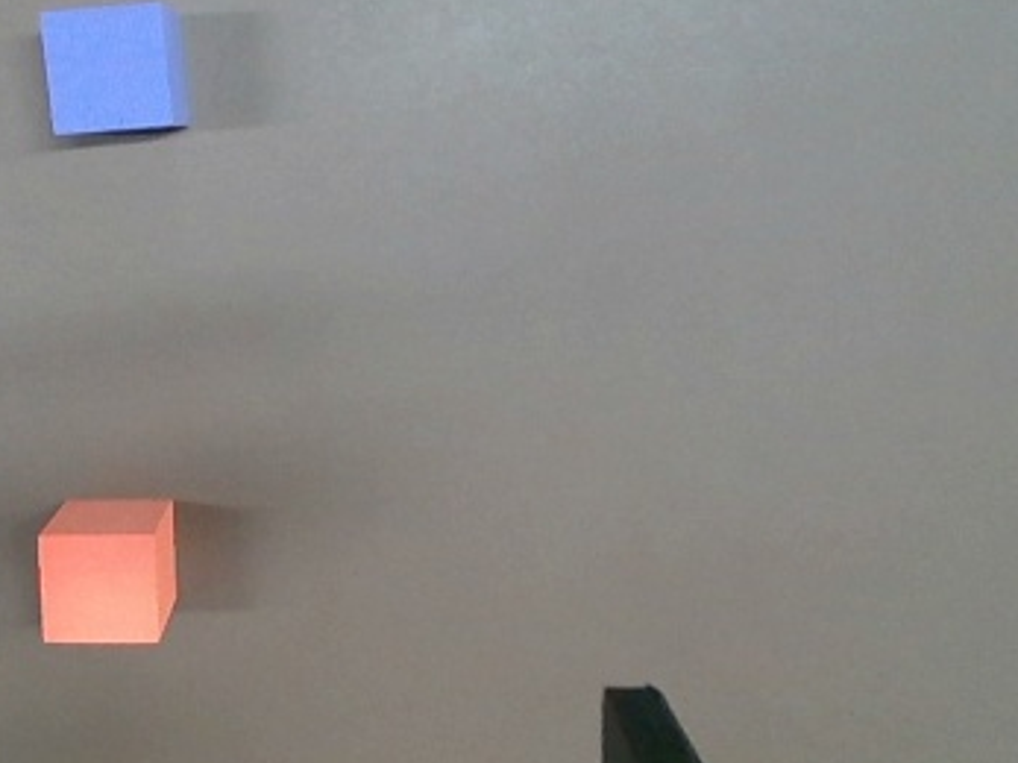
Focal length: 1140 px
**Question:** is the blue block at (112, 57) over 3 centimetres wide
**Answer:** Yes

**Question:** is the orange block at (107, 550) over 10 centimetres wide
**Answer:** No

**Question:** How long would a straight line from the blue block at (112, 57) to the orange block at (107, 550) be? Use centimeters.
**Answer:** 25.1 centimetres

